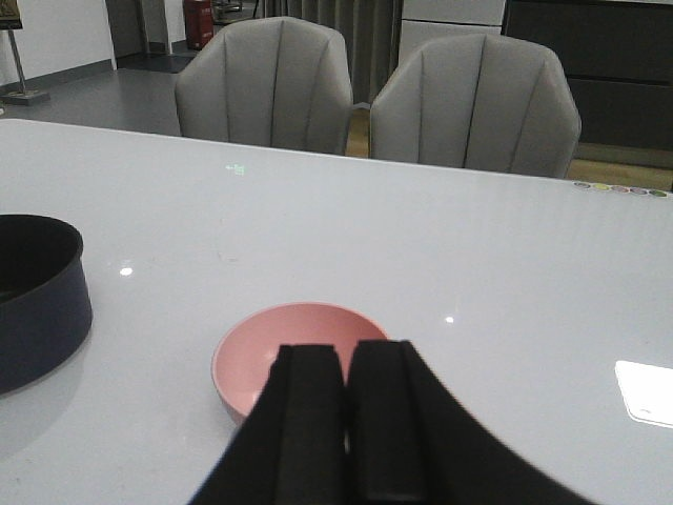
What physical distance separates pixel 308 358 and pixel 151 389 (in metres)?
0.364

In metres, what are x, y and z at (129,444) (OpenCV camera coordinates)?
(-0.147, 0.148, 0.378)

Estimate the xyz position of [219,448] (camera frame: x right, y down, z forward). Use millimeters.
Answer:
(-83, 150, 376)

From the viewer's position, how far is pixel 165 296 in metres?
0.538

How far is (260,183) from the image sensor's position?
0.806 metres

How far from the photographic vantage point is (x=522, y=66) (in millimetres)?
1175

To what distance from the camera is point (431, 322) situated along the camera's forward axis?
514 mm

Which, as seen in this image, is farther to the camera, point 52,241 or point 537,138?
point 537,138

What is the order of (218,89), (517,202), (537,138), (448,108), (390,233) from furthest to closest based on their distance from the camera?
(218,89)
(448,108)
(537,138)
(517,202)
(390,233)

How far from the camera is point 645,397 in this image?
435mm

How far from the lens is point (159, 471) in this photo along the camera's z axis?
0.358 m

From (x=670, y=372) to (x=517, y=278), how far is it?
17.3 centimetres

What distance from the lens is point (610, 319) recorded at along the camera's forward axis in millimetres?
527

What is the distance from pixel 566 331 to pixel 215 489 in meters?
0.504

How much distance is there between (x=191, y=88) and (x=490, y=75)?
0.725m

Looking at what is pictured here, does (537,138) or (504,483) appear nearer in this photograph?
(504,483)

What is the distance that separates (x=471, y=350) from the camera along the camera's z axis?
1.573 feet

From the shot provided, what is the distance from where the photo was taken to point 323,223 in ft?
2.277

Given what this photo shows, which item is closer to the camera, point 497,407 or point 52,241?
point 497,407

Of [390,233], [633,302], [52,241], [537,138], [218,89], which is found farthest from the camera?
[218,89]

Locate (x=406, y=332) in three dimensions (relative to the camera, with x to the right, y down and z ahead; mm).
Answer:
(70, 89, 498)

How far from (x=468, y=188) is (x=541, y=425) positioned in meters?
0.464

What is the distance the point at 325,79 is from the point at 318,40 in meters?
0.113
